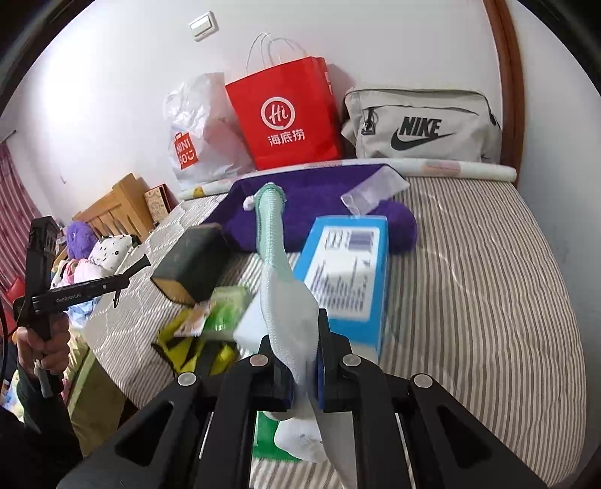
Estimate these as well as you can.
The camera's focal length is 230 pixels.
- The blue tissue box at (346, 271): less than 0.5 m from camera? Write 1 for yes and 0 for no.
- 1
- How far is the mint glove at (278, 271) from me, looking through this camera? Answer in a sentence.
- By my estimate, the mint glove at (278, 271) is 0.097 m from the camera.
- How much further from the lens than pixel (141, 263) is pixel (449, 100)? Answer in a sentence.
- With pixel (141, 263) set to zero depth, pixel (449, 100) sits at 0.078 m.
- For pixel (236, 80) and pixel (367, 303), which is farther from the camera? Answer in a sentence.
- For pixel (236, 80) versus pixel (367, 303), the deeper object is pixel (236, 80).
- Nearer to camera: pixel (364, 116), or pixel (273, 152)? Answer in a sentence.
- Comparing how far pixel (364, 116) and pixel (273, 152) are from the camera, the nearer is pixel (364, 116).
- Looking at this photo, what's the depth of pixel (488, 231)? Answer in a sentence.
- The estimated depth of pixel (488, 231) from the camera is 0.272 m.
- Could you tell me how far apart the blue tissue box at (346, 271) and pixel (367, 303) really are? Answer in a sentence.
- Between the blue tissue box at (346, 271) and pixel (367, 303), the distance is 0.041 m.
